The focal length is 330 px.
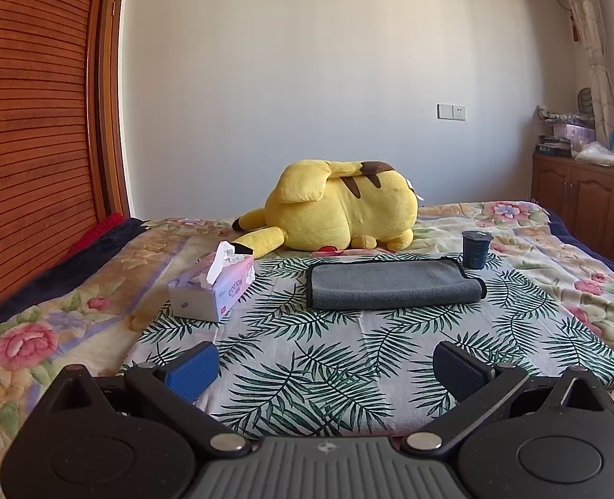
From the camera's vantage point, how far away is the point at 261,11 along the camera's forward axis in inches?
59.14

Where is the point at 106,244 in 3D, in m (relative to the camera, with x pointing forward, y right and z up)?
(0.770, -0.534, 0.020)

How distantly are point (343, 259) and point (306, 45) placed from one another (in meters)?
1.427

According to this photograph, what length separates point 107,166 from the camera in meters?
0.872

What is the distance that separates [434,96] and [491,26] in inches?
26.16

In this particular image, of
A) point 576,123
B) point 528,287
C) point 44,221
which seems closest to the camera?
point 528,287

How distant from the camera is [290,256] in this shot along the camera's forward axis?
0.753m

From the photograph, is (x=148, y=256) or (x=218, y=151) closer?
(x=148, y=256)

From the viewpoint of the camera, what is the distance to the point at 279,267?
2.256ft

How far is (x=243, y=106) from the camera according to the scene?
1694 mm

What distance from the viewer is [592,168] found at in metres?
1.150

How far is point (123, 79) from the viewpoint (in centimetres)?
162.8

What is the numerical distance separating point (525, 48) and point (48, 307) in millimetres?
2485

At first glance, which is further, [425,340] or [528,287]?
[528,287]

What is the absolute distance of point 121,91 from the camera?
1.652 meters

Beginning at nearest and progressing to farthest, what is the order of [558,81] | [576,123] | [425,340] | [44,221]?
[425,340], [44,221], [576,123], [558,81]

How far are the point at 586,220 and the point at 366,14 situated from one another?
1.608 metres

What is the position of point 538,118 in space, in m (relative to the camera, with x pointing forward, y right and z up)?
(1.603, 1.433, 0.854)

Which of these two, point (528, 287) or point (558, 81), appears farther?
point (558, 81)

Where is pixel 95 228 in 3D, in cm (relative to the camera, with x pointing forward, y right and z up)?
(81.7, -61.1, 6.9)

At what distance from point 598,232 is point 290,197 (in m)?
1.489

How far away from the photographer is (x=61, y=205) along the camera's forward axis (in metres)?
0.691

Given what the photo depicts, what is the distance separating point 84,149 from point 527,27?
2.397 m
